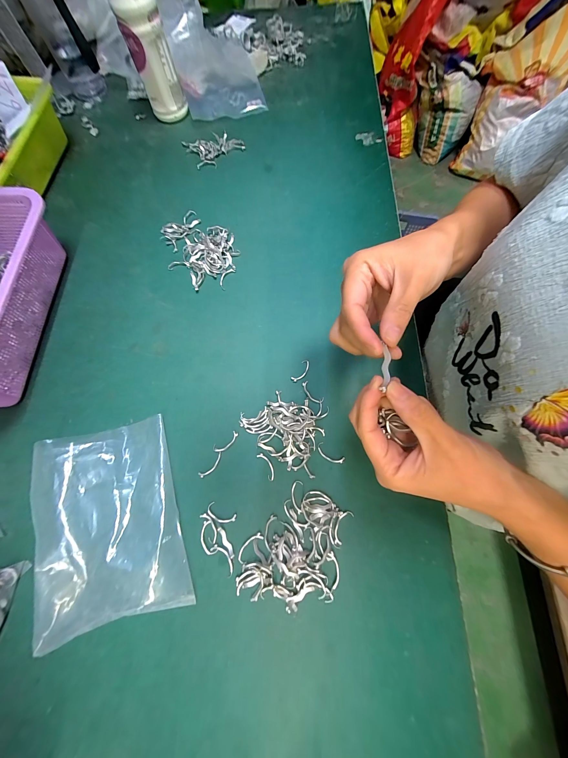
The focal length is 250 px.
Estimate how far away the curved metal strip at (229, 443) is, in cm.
29.3
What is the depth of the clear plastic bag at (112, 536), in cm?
25.7
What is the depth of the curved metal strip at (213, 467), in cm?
28.6
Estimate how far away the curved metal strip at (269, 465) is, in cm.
28.4
